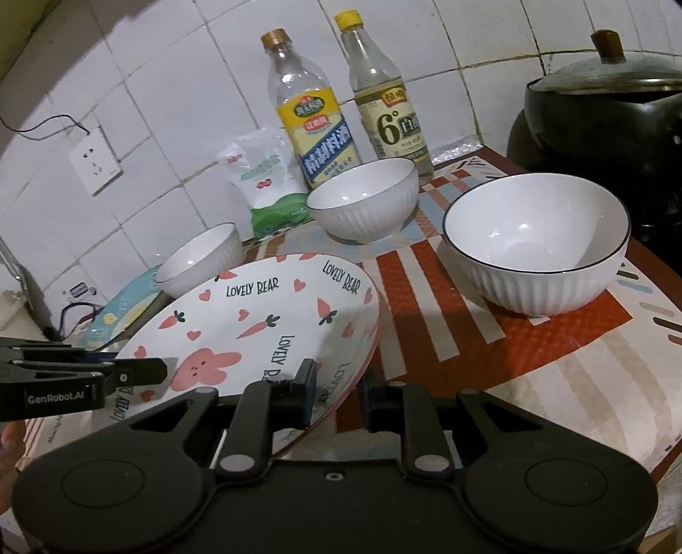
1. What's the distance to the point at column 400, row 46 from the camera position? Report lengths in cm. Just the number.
36.9
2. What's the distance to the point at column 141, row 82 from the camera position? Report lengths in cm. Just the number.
36.3
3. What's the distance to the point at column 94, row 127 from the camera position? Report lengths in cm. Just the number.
38.6
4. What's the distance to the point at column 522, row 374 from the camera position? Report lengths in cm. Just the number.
15.5
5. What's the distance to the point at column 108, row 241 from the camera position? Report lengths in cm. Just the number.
49.9
